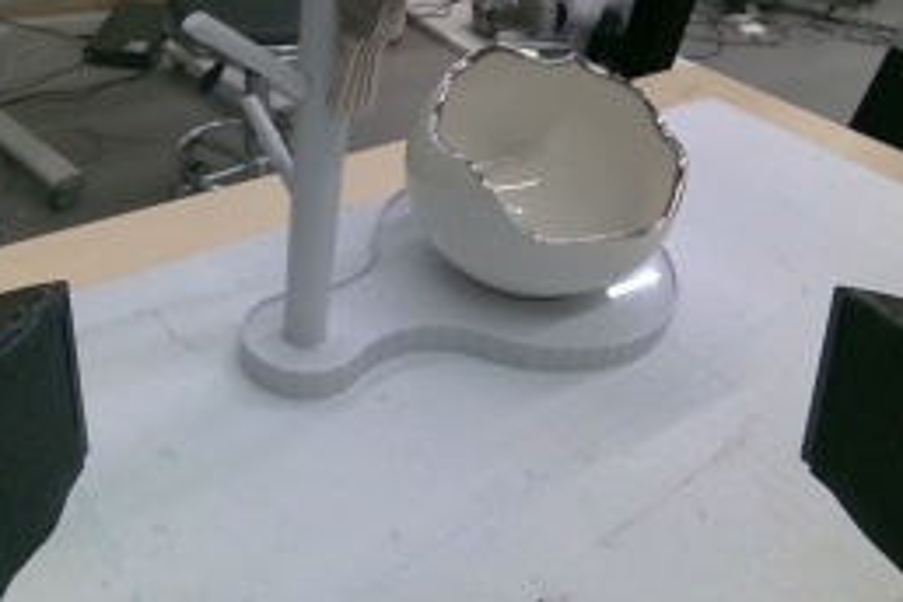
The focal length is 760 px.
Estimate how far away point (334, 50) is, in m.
0.260
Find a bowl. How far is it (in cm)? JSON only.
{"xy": [544, 152], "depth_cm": 42.4}
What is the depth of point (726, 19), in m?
2.958
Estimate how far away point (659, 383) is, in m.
0.369
